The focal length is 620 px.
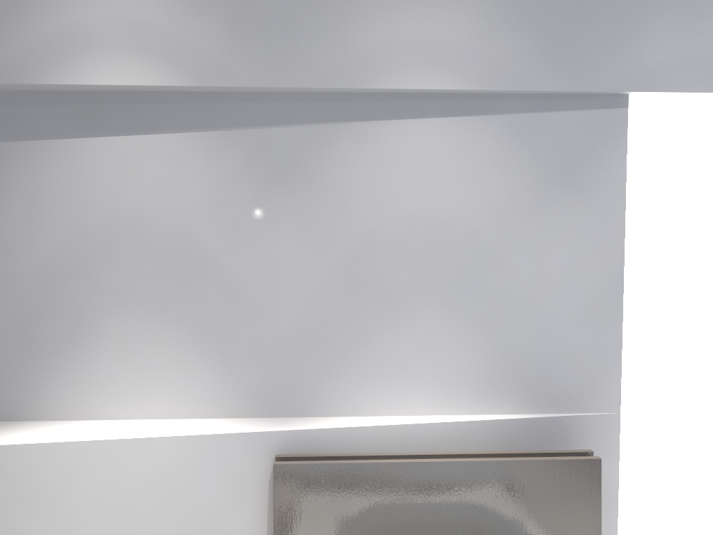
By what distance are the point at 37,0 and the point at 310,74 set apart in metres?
0.87

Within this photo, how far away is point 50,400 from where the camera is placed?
209 cm

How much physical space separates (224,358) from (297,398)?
285 mm

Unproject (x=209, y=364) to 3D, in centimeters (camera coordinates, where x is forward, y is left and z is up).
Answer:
(210, 50, -33)

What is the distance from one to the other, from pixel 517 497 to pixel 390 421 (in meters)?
0.46

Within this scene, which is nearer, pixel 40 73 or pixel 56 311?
pixel 40 73

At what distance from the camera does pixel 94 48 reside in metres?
1.93

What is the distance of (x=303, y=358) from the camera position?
2109 mm

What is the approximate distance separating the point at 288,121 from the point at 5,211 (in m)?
0.98

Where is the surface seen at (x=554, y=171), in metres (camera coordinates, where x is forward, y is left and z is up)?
(2.10, -0.67, 0.33)

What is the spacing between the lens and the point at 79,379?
6.84ft

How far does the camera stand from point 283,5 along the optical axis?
1966mm

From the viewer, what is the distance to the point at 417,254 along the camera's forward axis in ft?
6.89

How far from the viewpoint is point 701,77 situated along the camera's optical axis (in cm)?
208

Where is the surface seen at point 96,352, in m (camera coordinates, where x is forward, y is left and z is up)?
(2.08, 0.88, -0.28)

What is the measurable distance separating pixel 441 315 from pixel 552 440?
0.58 m

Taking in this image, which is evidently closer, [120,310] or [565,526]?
[565,526]

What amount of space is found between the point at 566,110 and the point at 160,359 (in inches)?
63.4

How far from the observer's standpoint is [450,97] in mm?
2072

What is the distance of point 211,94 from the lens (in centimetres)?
204
